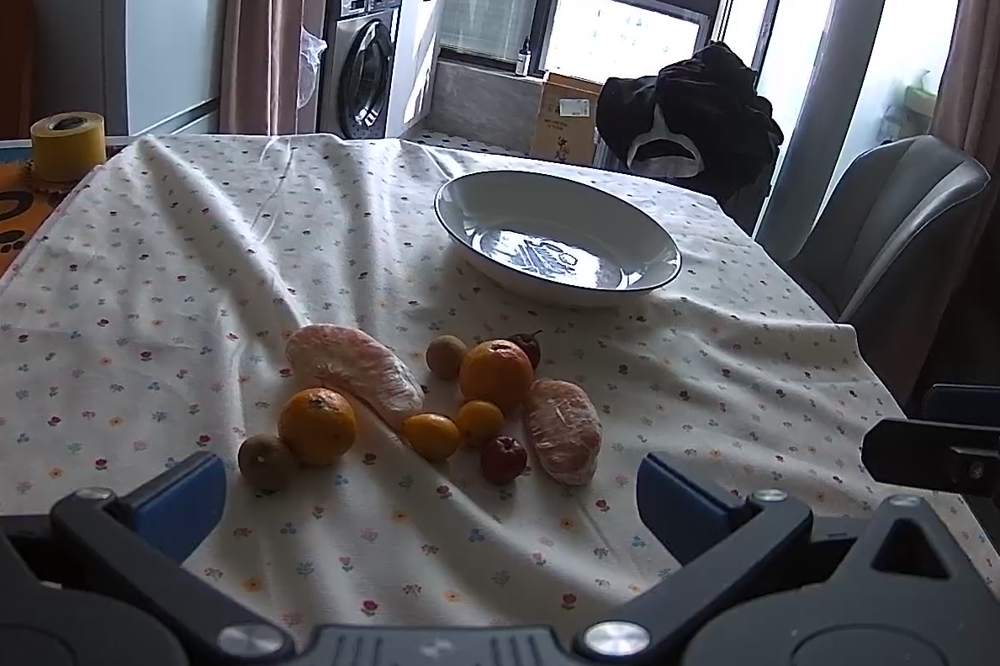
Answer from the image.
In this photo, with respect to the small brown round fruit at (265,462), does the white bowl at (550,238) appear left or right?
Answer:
Right
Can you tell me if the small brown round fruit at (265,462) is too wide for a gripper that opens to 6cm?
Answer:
No
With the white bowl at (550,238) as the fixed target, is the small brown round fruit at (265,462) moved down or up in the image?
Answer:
Up
